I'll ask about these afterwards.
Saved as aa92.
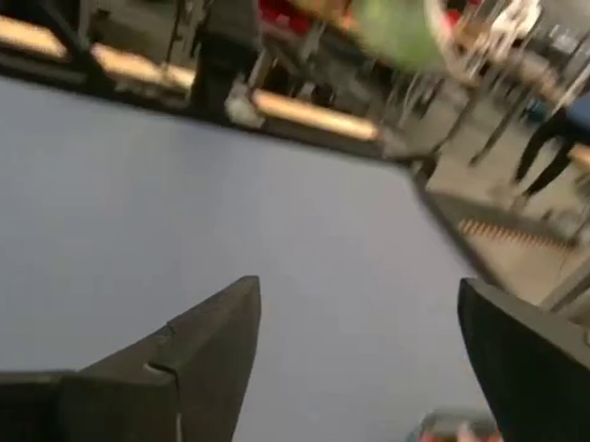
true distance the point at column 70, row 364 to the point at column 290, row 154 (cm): 42
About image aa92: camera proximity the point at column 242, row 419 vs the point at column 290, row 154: point at column 242, row 419
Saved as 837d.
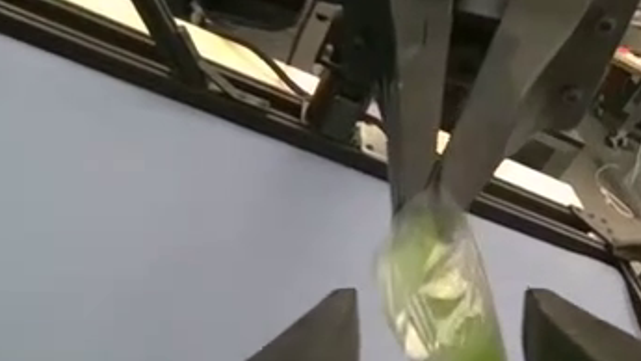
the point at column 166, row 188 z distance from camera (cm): 46
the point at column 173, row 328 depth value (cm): 36
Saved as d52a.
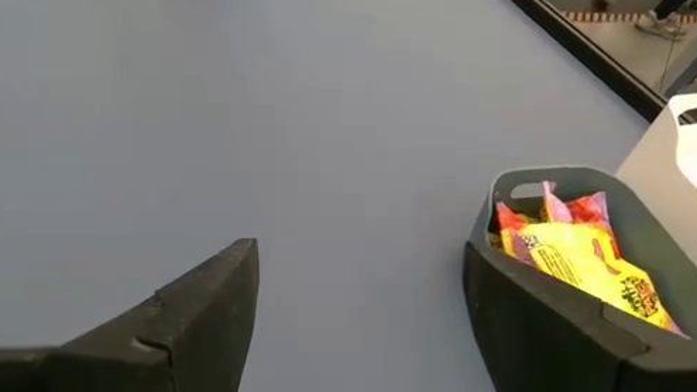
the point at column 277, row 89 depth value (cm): 36
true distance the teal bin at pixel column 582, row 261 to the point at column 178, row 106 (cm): 28
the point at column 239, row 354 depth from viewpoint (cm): 9
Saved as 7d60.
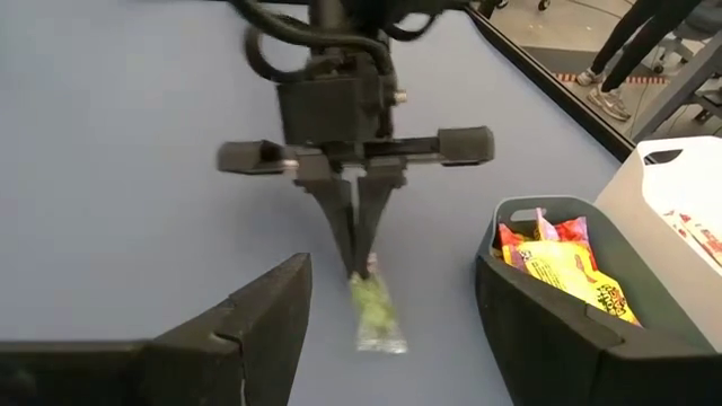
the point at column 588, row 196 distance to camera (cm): 39
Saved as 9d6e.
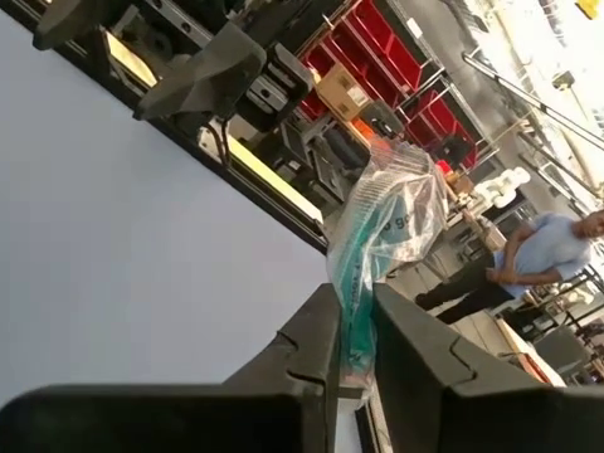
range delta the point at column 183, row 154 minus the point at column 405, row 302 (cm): 54
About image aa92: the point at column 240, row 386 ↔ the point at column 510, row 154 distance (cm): 456
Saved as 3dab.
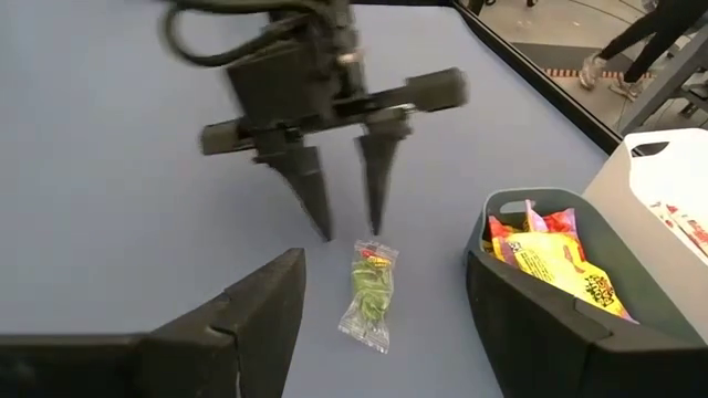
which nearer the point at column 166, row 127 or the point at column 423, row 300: point at column 423, row 300
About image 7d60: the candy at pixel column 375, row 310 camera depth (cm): 25
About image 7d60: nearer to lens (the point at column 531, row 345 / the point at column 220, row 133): point at column 531, row 345
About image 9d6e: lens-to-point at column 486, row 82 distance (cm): 474
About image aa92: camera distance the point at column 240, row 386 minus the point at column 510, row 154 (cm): -389
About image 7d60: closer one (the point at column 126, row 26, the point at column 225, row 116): point at column 225, row 116
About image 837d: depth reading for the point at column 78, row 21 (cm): 58
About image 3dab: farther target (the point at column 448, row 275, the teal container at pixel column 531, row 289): point at column 448, row 275
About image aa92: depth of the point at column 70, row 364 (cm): 26
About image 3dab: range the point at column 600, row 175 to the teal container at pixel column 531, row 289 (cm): 33
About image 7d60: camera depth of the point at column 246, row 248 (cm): 27
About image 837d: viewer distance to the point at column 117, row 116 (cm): 51
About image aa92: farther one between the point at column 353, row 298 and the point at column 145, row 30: point at column 145, row 30
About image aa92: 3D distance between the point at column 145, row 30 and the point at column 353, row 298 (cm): 292
